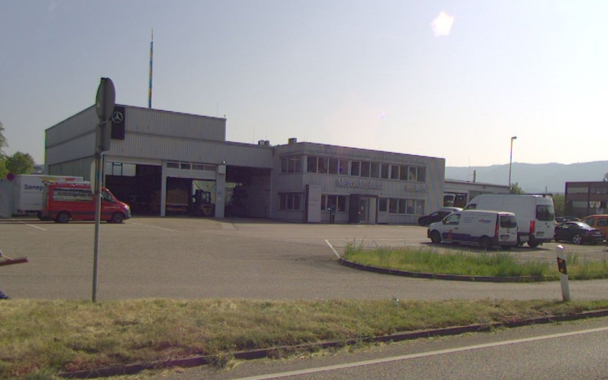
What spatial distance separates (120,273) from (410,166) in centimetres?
4738

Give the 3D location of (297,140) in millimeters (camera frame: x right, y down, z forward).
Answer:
(-566, -3990, 47706)

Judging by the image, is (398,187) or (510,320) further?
(398,187)

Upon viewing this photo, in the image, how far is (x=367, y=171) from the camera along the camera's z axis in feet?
169

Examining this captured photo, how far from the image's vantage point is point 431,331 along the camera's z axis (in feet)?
24.4

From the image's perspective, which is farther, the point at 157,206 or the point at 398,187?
the point at 398,187

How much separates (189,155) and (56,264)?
111ft

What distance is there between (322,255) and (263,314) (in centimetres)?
1191

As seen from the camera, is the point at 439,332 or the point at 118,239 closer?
the point at 439,332

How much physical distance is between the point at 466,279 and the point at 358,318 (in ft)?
25.9

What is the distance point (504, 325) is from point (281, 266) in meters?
7.79

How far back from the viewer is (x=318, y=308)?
25.0ft

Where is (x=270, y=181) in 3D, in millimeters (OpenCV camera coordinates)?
(-3171, -738, 51319)

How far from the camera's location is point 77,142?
4747cm

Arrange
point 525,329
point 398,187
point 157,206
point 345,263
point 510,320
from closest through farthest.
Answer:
1. point 525,329
2. point 510,320
3. point 345,263
4. point 157,206
5. point 398,187

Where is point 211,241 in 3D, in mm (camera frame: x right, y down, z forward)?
(-3691, 1975, 21914)

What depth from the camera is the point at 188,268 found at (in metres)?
13.7

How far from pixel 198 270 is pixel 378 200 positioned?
4678 centimetres

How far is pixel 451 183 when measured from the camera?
65.7m

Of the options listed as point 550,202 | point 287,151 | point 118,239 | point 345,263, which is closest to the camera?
point 345,263

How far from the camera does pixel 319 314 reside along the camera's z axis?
7184 millimetres

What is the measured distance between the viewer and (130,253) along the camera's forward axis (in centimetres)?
1630

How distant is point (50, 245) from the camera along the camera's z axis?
17589mm
